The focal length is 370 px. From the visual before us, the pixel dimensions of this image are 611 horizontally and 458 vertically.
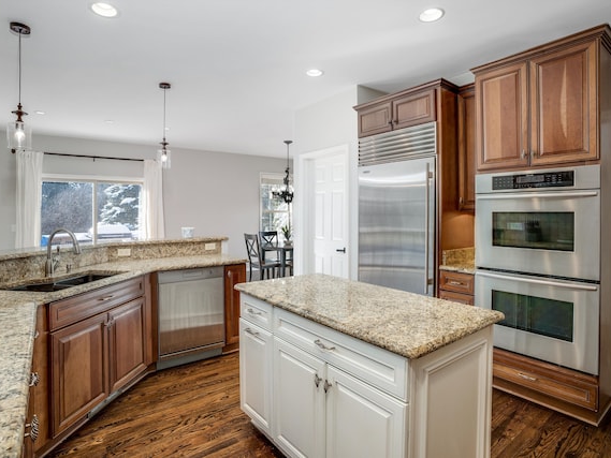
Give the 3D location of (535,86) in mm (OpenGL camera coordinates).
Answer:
(1553, 966, -2495)

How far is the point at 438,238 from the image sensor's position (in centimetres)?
306

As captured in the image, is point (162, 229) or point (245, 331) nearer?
point (245, 331)

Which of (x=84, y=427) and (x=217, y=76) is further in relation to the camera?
(x=217, y=76)

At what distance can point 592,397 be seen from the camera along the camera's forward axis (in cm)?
227

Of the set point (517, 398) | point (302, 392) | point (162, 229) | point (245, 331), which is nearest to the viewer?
point (302, 392)

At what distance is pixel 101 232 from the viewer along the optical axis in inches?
265

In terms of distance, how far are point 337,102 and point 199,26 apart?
6.00 ft

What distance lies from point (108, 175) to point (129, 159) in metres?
0.48

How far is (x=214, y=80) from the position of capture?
11.8 feet

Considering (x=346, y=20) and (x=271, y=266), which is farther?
(x=271, y=266)

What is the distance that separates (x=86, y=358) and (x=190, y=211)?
5559 millimetres

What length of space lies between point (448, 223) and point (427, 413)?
6.93ft

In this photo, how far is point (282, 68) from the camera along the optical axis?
3.29 m

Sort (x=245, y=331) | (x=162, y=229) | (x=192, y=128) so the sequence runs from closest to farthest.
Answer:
(x=245, y=331), (x=192, y=128), (x=162, y=229)

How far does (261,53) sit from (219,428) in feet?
9.12

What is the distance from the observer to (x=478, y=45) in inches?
114

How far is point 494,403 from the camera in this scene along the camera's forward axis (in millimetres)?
2565

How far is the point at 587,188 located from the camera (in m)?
2.25

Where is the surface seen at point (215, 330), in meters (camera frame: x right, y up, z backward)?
(-0.83, -0.94, -3.34)

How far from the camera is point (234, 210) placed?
8193 mm

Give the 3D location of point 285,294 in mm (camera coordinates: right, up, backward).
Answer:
(-112, -356, -1984)

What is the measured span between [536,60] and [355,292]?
2.01 meters
